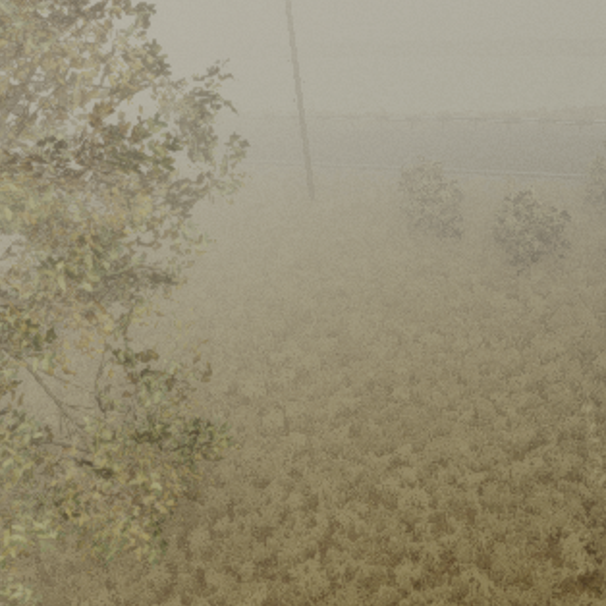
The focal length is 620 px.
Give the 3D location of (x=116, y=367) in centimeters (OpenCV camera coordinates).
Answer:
(-531, 187, 1845)

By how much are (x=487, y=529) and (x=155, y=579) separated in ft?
21.6

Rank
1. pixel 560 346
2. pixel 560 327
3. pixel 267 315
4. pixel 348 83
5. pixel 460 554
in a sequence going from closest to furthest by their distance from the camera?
pixel 460 554, pixel 560 346, pixel 560 327, pixel 267 315, pixel 348 83

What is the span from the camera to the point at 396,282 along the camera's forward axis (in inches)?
849

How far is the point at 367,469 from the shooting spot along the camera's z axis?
1383cm

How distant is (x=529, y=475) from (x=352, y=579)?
4.51 m

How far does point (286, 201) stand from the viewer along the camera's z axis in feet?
96.4

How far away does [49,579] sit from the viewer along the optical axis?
1300 centimetres

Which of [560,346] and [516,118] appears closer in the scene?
[560,346]

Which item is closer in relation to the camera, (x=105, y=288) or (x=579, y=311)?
(x=105, y=288)

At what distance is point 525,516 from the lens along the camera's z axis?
41.2 feet

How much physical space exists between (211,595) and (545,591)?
6.15 m

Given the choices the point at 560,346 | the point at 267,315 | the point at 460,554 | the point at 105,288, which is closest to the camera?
the point at 105,288

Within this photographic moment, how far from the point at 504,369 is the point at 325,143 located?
925 inches

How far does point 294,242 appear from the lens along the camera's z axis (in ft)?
84.3

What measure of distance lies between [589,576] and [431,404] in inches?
221

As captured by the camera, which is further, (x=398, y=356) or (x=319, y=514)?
(x=398, y=356)

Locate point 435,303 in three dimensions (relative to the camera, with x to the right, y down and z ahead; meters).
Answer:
(4.45, 0.03, 20.16)

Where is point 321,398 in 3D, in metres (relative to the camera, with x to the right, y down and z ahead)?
(0.55, 2.51, 16.29)

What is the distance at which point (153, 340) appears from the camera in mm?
19702
